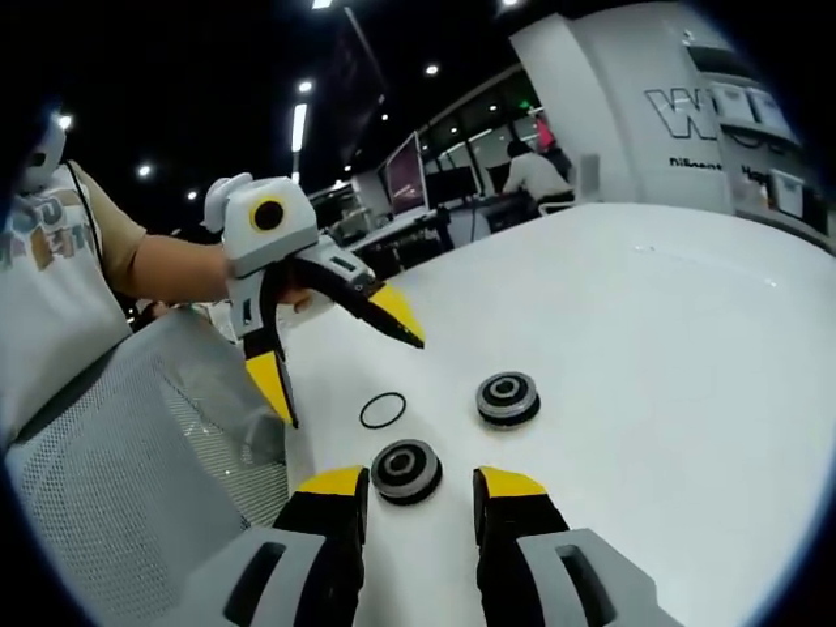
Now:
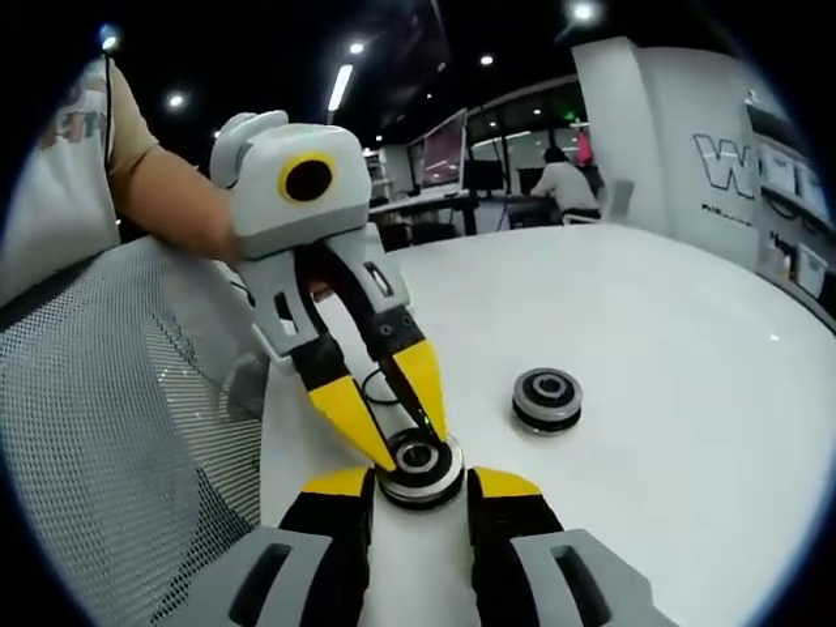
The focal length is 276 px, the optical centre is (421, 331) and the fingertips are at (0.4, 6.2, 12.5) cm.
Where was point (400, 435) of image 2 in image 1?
[388, 448]
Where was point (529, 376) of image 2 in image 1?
[489, 383]
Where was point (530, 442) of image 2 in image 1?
[498, 436]
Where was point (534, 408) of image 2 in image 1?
[494, 409]
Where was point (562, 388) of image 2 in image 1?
[515, 387]
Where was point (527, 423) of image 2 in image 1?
[491, 422]
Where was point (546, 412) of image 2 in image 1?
[505, 410]
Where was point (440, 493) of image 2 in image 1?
[422, 488]
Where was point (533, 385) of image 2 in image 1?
[490, 390]
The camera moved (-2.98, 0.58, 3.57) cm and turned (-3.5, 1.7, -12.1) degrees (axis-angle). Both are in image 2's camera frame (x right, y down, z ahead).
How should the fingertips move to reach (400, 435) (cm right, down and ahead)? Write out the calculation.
Match in image 1: (388, 448)
Lens distortion: too large to triangulate
Depth by eye: about 13.1 cm
Right of the camera: about -1.1 cm
Down from the camera: about 5.2 cm
From the fingertips = (right, down, depth) - fingertips = (-1.1, 5.2, 13.1) - (0.4, 6.2, 12.5) = (-1.5, -1.0, 0.6) cm
Would the fingertips close on that exact spot? maybe
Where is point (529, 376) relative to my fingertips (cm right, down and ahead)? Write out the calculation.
Match in image 1: (489, 383)
Lens distortion: too large to triangulate
Depth by eye: about 15.6 cm
Right of the camera: about 6.5 cm
Down from the camera: about 2.7 cm
From the fingertips = (right, down, depth) - fingertips = (6.5, 2.7, 15.6) - (0.4, 6.2, 12.5) = (6.1, -3.5, 3.1) cm
Would the fingertips close on that exact spot? no
